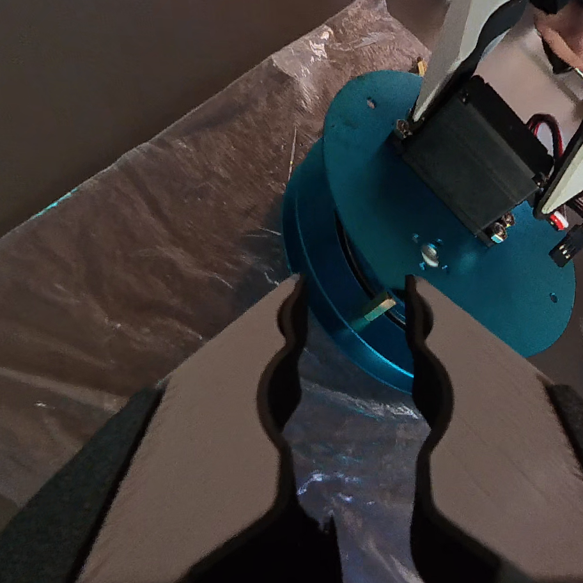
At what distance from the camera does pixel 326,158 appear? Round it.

About 16 centimeters.

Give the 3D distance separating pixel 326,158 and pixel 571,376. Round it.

About 18 centimeters.

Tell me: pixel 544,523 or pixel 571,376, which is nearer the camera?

Pixel 544,523.

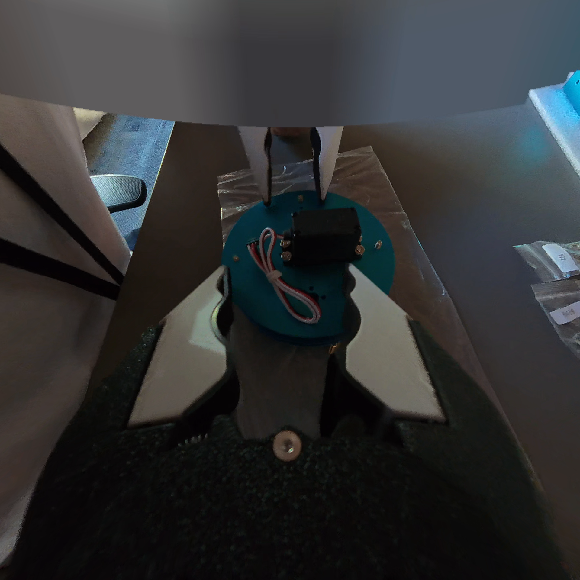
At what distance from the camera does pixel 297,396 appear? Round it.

About 17 centimeters.

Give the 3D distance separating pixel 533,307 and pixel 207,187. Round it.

About 32 centimeters.

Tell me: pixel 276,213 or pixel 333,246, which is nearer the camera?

Pixel 333,246.

